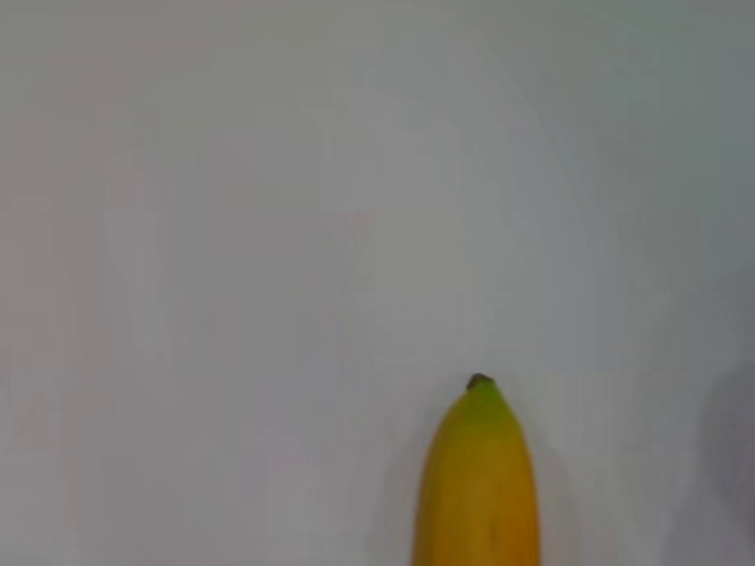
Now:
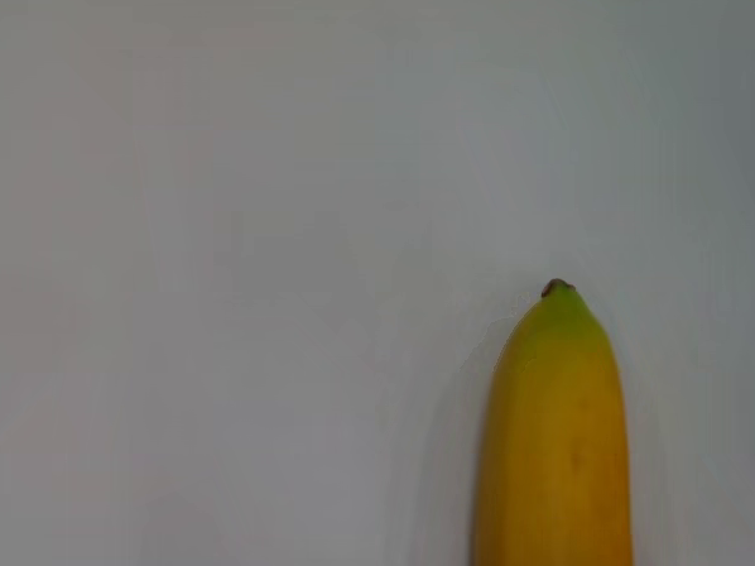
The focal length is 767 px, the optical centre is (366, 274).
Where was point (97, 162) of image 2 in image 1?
[48, 268]
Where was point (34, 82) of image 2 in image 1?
out of view
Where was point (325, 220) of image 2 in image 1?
[254, 318]
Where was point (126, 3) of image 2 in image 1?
[77, 118]
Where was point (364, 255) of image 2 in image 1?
[288, 350]
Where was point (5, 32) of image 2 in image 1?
out of view
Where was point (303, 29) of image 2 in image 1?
[237, 142]
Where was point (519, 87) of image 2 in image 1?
[428, 194]
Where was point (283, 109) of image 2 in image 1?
[218, 216]
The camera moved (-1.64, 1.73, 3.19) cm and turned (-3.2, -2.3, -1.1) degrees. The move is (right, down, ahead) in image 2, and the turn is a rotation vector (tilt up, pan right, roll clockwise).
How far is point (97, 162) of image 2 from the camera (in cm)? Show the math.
Match in image 1: (48, 268)
Lens distortion: small
Corrected for the turn = (48, 268) rotated by (3.2, 2.3, 1.1) degrees = (83, 220)
Parallax in y = 220 − 162 = 58 px
Pixels from centre = 220 − 274 = -54 px
Depth = (focal length × move down − pixels from centre × move ahead) / parallax = (767 × 1.73 − (-54) × 3.19) / 58 = (1326.91 − (-172.26)) / 58 = 1499.17 / 58 = 25.8 cm
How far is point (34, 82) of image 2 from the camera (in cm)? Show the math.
Match in image 1: out of view, so can't triangulate
Depth ≈ 28.3 cm
